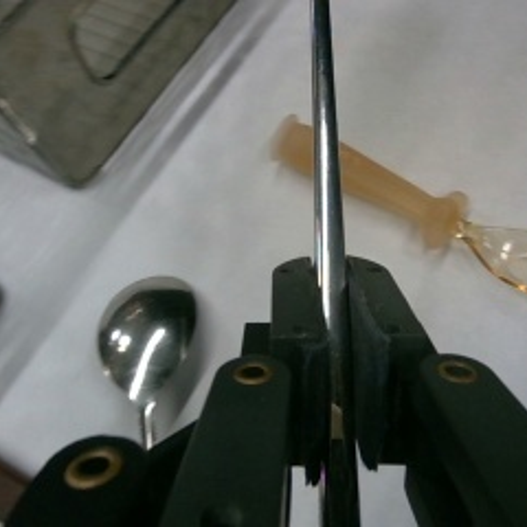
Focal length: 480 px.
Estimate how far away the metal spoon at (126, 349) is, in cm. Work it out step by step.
Real size ≈ 3.0 cm
Edges: (98, 338), (176, 369)
Size in pixels = √((176 − 98)² + (369 − 338)²) = 84 px
Depth = focal length × real size ÷ size in pixels = 480 × 3.0 ÷ 84 = 17.1 cm
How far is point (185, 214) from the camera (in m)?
0.201
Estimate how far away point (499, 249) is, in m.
0.181
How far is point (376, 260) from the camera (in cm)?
18.5
